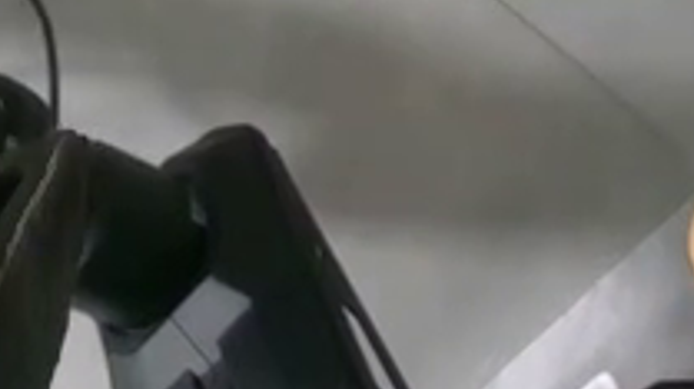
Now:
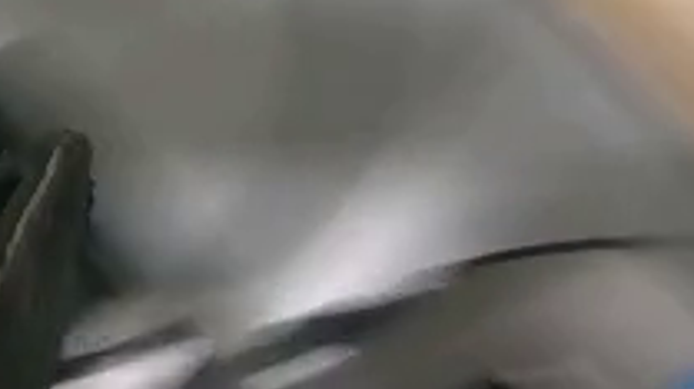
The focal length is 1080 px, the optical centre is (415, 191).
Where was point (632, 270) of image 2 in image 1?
out of view
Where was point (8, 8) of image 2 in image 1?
[242, 78]
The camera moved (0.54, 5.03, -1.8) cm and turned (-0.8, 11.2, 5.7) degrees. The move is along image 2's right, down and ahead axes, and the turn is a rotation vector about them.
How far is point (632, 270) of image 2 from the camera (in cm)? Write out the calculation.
In image 1: out of view, so can't triangulate
Estimated depth ~ 58.6 cm
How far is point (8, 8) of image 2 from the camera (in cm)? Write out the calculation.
In image 1: (242, 78)
Lens distortion: small
With the camera's turn undone = (242, 78) rotated by (0.8, -11.2, -5.7) degrees = (3, 86)
Disparity in y = 86 - 8 = 78 px
Pixels from centre = 86 - 191 = -105 px
Depth = (focal length * move down - pixels from centre * move ahead) / disparity = (1080 * 5.03 - (-105) * (-1.8)) / 78 = (5432.4 - 189) / 78 = 5243.4 / 78 = 67.2 cm
